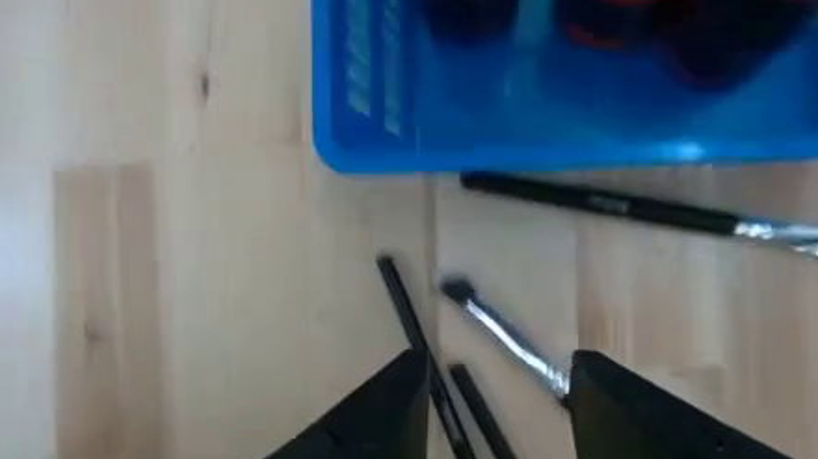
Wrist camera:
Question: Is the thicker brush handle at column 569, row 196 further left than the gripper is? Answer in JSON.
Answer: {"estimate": false}

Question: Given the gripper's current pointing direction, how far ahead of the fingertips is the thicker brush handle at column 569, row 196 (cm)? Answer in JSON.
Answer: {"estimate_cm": 8.9}

